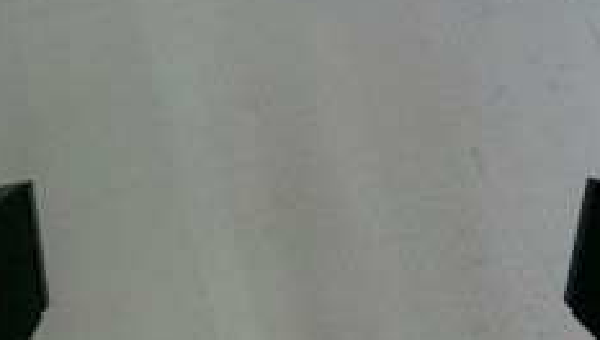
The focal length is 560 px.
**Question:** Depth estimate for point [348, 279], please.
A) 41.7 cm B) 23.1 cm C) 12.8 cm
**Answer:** B

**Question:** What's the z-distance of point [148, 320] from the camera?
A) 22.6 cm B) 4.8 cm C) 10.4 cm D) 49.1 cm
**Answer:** A

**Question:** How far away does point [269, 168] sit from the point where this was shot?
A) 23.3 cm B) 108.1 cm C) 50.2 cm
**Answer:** A

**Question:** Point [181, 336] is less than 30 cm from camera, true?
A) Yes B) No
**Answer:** A

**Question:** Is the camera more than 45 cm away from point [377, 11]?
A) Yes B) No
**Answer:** B

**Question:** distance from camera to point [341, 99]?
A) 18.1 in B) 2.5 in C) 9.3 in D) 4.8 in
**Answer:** C

